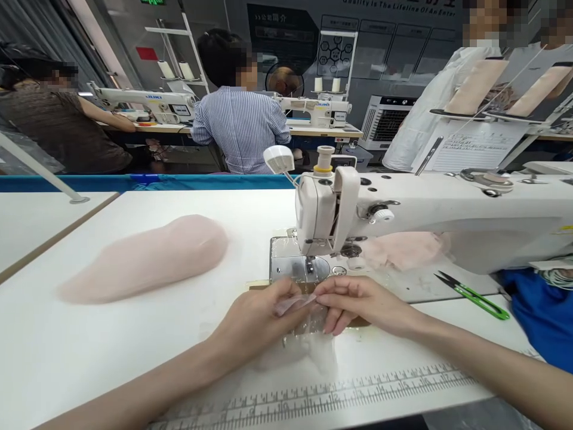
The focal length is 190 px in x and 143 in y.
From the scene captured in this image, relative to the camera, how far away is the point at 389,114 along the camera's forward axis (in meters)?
1.879

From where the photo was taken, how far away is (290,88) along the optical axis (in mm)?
1876

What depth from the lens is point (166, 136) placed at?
1536 millimetres

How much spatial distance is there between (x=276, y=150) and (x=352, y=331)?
0.989ft

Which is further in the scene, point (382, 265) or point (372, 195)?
point (382, 265)

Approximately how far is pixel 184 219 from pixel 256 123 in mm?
787

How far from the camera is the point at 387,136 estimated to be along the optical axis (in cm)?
209.1

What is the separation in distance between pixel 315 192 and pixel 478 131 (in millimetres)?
512

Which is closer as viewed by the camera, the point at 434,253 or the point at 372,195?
the point at 372,195

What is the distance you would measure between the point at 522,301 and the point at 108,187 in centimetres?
101.5

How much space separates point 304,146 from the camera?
1.432 meters

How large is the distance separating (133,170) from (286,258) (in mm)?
1653

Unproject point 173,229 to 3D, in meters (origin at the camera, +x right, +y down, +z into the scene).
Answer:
(-0.173, 0.030, 0.318)

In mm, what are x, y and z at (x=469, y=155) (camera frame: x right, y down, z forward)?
(454, -193, 422)

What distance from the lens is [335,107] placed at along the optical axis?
1245 mm

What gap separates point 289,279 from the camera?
0.228 metres

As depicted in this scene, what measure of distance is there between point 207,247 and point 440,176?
34.3 cm

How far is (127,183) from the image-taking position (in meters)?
0.646

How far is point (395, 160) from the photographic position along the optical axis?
1.296 m

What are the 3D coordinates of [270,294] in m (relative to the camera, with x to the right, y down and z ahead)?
(-0.016, 0.113, 0.209)
